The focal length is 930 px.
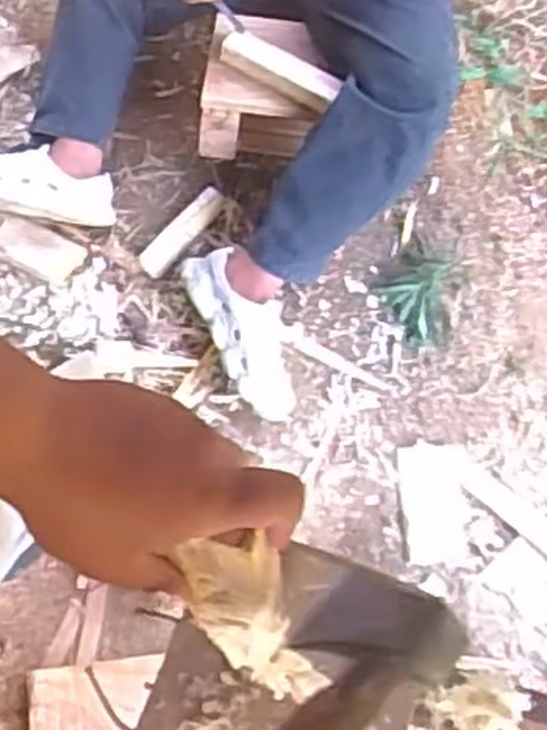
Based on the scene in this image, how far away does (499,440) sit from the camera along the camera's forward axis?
1.568m

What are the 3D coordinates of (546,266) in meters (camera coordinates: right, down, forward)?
(0.463, -0.171, 1.616)

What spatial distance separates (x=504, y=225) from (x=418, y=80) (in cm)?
39.2

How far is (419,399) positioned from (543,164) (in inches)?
18.90

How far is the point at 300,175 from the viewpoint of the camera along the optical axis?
142.1 centimetres

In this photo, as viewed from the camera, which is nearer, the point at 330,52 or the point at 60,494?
the point at 60,494

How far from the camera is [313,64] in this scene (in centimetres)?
140.2

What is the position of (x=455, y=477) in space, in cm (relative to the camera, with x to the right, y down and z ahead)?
(28.7, 17.4, 154.0)

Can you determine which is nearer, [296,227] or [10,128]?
[296,227]

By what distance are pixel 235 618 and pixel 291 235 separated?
0.930 m

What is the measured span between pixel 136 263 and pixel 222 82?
319mm

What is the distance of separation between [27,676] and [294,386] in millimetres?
561

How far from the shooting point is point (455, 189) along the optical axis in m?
1.624

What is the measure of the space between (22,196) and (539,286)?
87.8 cm

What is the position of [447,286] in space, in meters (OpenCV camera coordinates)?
(0.288, -0.133, 1.566)

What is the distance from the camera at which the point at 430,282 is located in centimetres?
154.9

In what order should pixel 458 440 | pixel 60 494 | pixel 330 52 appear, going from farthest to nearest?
pixel 458 440
pixel 330 52
pixel 60 494

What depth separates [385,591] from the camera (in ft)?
1.726

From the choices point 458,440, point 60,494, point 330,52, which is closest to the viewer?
point 60,494

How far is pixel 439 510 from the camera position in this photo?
153.3cm

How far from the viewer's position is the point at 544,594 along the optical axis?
1544 mm

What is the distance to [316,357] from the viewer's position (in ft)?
4.939
